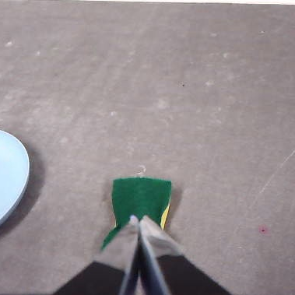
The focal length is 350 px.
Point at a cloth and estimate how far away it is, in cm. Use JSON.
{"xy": [141, 199], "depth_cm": 37.6}
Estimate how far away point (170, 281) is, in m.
0.086
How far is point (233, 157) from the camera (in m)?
0.450
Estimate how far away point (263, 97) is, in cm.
52.2
